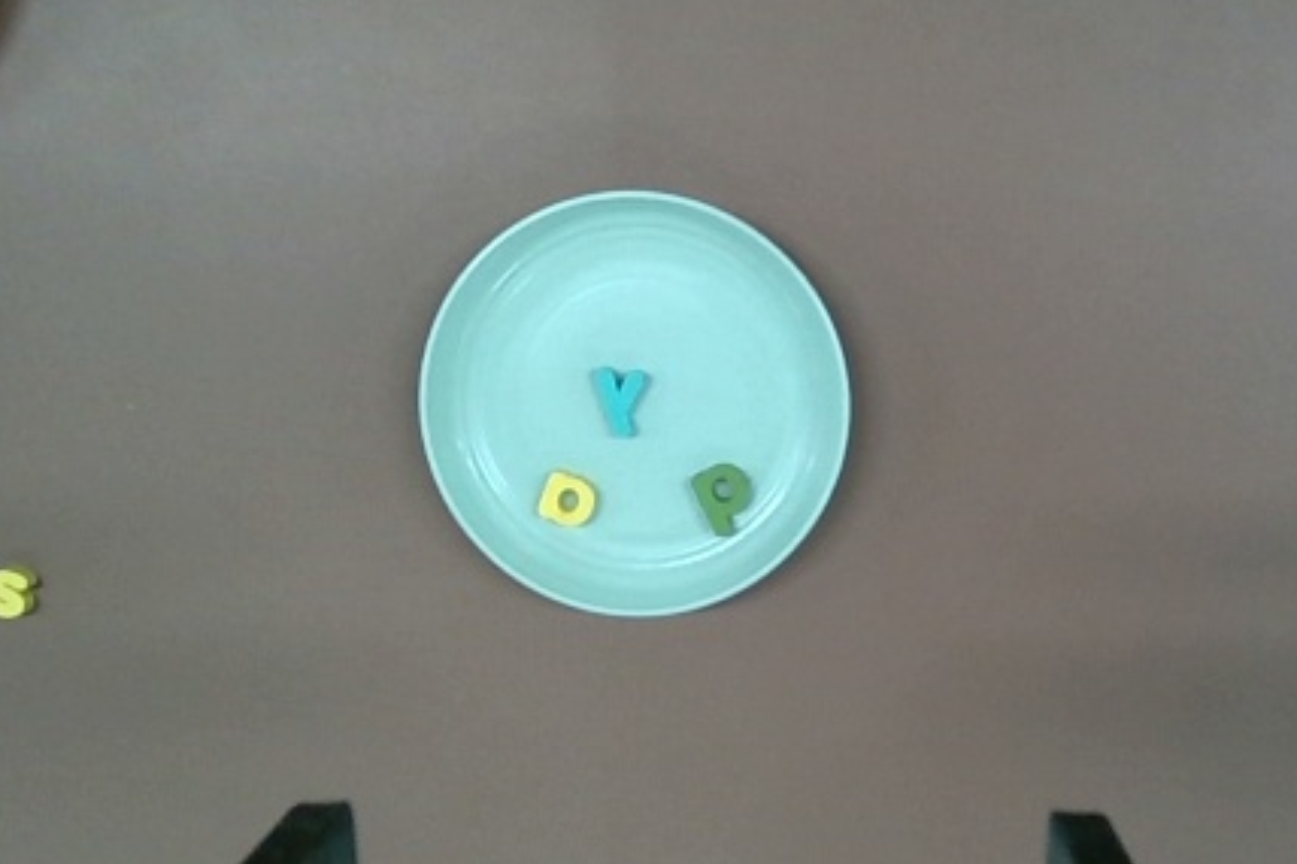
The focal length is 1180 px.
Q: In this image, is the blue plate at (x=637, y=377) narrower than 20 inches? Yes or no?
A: yes
